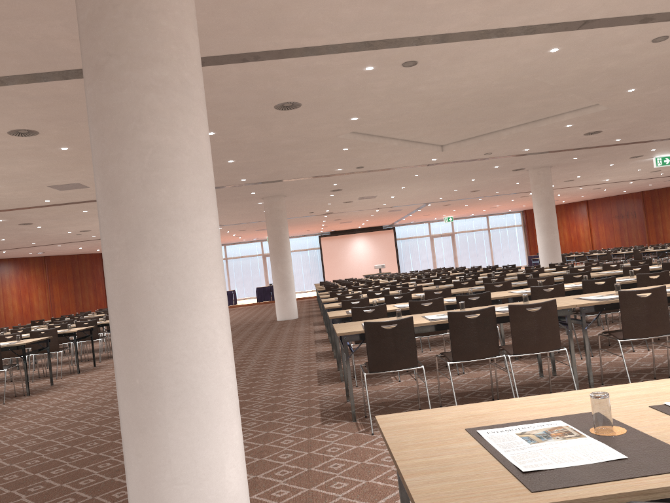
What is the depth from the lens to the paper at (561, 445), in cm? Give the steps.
Opposite edges: (477, 431), (626, 456)
Physical span parallel to the image plane ≈ 44.5 cm
Apparent span = √((626 − 477)² + (456 − 431)²) = 151 px
Focal length ≈ 580 px
Depth = focal length × physical span / apparent span = 580 × 44.5 / 151 = 170.9 cm
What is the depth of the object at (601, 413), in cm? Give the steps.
Opposite edges: (602, 391), (607, 435)
Physical span parallel to the image plane ≈ 13.4 cm
Apparent span = √((607 − 602)² + (435 − 391)²) = 44 px
Depth = focal length × physical span / apparent span = 580 × 13.4 / 44 = 176.6 cm
